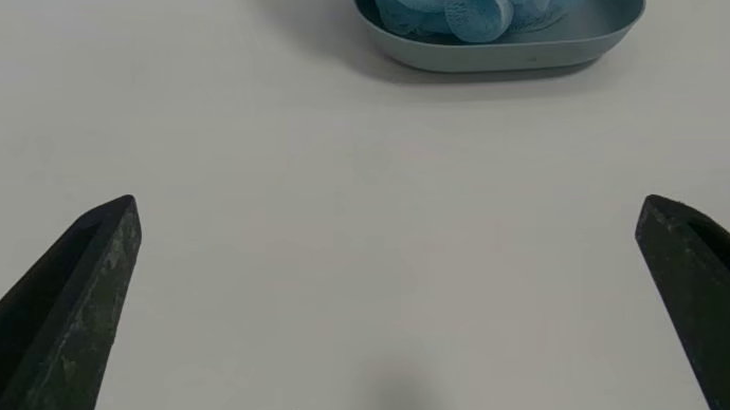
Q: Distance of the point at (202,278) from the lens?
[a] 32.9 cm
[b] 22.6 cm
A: [b] 22.6 cm
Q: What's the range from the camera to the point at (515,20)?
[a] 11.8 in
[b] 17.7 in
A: [a] 11.8 in
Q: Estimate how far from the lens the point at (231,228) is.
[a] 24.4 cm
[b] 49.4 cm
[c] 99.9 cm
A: [a] 24.4 cm
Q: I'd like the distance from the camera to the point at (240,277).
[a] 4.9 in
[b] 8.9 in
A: [b] 8.9 in
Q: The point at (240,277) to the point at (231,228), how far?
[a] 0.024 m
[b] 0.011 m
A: [a] 0.024 m
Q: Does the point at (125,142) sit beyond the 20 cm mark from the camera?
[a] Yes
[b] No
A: [a] Yes
